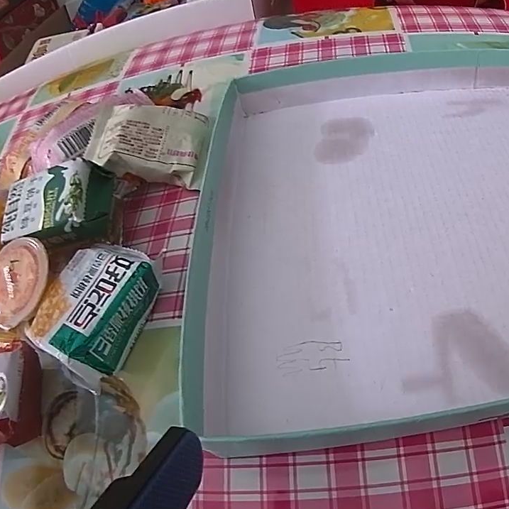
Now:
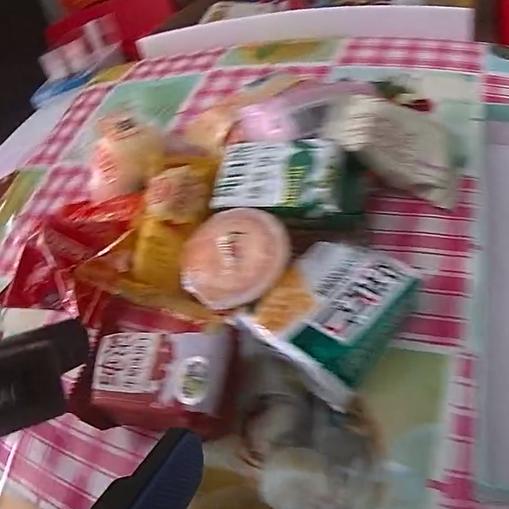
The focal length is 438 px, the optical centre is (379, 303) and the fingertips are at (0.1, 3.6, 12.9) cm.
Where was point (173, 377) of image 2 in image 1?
out of view
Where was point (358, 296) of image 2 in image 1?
[100, 290]
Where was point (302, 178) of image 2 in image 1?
[55, 200]
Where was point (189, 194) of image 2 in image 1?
out of view
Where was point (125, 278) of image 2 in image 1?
out of view
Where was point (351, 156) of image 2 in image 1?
[99, 167]
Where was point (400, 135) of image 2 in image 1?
[149, 133]
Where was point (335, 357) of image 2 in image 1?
[84, 348]
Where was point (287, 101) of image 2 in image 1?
[59, 129]
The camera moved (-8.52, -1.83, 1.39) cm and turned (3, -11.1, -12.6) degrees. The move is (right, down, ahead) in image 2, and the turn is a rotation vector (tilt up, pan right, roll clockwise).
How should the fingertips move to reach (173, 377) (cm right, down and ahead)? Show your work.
In image 1: out of view, so can't triangulate
Estimated depth ≈ 17.3 cm
Right of the camera ≈ -8.9 cm
Down from the camera ≈ 3.2 cm
Offset = (right, down, depth) - fingertips = (-8.9, 3.2, 17.3) - (0.1, 3.6, 12.9) = (-9.0, -0.4, 4.4) cm
Is that point where the fingertips would close? no
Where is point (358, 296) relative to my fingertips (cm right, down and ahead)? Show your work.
In image 1: (100, 290)
Lens distortion: too large to triangulate
Estimated depth ≈ 18.9 cm
Right of the camera = (x - centre x) × depth / focal length = (358 - 379) × 18.9 / 438 = -0.9 cm
Down from the camera = (y - centre y) × depth / focal length = (296 - 303) × 18.9 / 438 = -0.3 cm
Offset = (right, down, depth) - fingertips = (-0.9, -0.3, 18.9) - (0.1, 3.6, 12.9) = (-1.0, -3.9, 6.0) cm
Is that point where the fingertips would close? no
